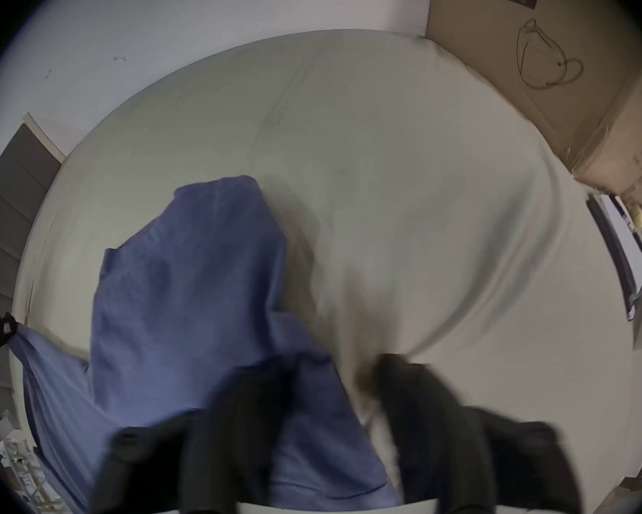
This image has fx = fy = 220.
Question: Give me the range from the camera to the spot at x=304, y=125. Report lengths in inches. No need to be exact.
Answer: 6 inches.

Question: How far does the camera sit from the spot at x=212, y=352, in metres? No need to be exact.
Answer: 0.09 metres.

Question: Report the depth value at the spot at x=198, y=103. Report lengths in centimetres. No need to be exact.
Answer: 22 centimetres.

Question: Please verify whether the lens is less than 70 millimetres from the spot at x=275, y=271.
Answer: No.

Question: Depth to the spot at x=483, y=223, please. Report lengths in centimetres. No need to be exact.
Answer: 12 centimetres.

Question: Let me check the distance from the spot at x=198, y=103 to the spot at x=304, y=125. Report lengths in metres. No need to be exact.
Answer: 0.19 metres.

